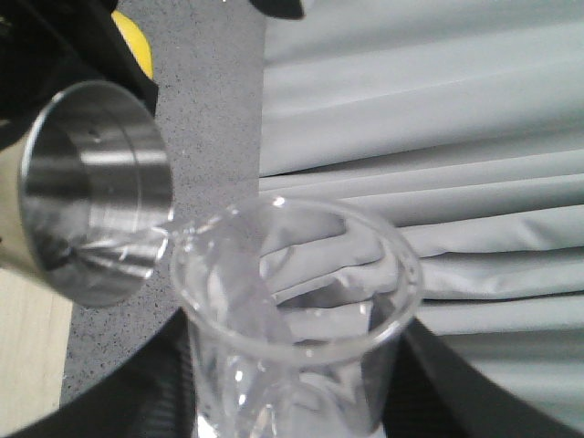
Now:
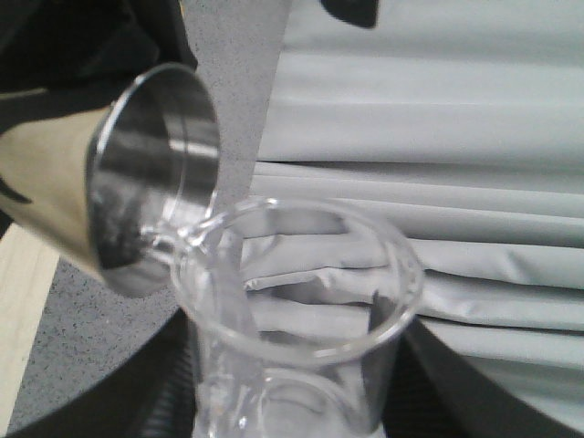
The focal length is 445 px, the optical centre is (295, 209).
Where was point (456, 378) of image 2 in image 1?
on the gripper
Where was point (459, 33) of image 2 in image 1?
[435, 14]
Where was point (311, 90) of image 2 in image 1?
[300, 99]
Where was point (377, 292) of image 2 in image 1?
moved
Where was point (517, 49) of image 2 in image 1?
[496, 18]
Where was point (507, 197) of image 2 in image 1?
[513, 166]
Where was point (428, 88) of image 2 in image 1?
[414, 73]
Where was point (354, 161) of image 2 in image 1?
[355, 160]
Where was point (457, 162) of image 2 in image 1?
[457, 141]
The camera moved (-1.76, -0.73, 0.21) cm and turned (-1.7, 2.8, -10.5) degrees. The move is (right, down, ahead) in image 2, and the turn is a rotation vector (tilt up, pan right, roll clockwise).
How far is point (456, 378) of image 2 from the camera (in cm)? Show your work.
In image 1: it moves with the camera, so can't triangulate
Estimated depth ≈ 7.7 cm
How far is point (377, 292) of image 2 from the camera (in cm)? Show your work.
In image 1: it moved, so can't triangulate
Estimated depth ≈ 12.9 cm
